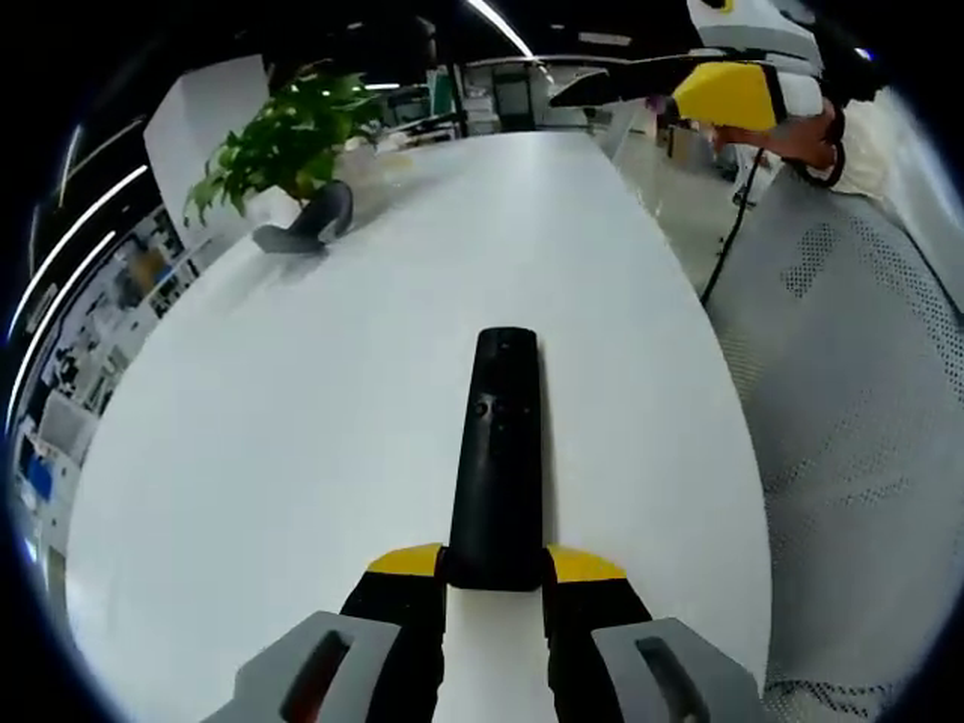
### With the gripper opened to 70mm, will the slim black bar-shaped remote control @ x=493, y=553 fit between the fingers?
yes

